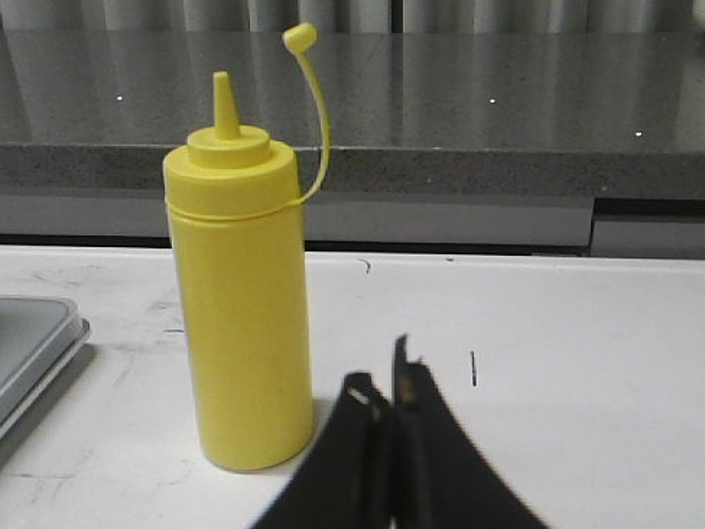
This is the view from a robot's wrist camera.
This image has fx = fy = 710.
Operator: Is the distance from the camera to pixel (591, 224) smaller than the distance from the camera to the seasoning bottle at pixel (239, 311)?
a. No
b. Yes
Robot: a.
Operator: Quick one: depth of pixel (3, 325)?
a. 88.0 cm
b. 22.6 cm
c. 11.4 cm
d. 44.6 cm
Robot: d.
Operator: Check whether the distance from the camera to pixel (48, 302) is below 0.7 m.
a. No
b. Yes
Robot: b.
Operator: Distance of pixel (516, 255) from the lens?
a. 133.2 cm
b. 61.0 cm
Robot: b.
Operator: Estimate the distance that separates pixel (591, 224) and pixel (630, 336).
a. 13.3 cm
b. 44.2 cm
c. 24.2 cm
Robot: a.
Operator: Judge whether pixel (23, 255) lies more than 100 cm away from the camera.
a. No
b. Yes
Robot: a.
